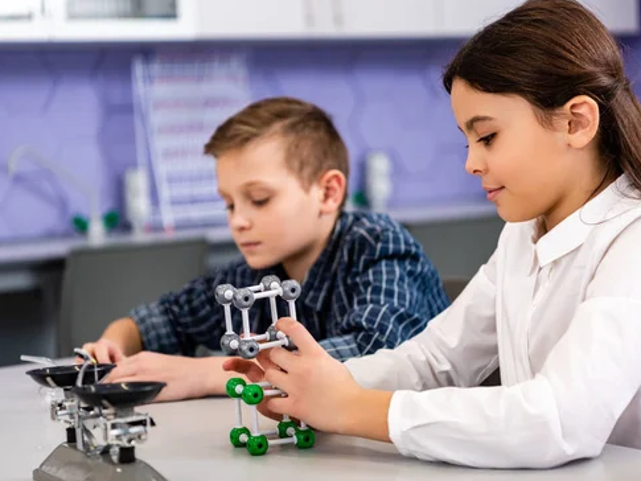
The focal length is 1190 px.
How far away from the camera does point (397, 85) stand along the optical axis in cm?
446

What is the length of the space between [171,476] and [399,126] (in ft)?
11.5

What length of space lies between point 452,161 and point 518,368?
327 centimetres

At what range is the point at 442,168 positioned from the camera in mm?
4579

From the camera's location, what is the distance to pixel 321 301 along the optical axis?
188 cm

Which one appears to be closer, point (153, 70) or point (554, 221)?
point (554, 221)

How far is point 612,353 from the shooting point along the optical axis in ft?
3.54

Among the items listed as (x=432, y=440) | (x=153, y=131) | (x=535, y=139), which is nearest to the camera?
(x=432, y=440)

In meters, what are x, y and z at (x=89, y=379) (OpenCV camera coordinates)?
(-0.21, 0.13, 1.07)

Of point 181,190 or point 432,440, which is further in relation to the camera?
point 181,190

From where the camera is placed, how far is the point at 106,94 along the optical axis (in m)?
3.90

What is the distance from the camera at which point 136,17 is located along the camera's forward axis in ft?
11.9

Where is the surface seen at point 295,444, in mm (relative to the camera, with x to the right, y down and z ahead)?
(-25, 200, 1169)

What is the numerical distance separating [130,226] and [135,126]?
335mm

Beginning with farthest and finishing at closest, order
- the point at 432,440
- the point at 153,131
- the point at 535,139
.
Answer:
the point at 153,131 > the point at 535,139 > the point at 432,440

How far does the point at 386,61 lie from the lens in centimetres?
443

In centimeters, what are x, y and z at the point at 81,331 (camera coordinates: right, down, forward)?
(-56, 21, 276)

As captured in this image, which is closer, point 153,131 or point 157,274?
point 157,274

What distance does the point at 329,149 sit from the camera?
2023 mm

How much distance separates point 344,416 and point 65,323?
5.78 ft

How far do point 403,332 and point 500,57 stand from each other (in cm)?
50

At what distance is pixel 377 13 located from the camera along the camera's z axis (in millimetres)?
4058

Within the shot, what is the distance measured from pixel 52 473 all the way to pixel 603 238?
1.99 ft
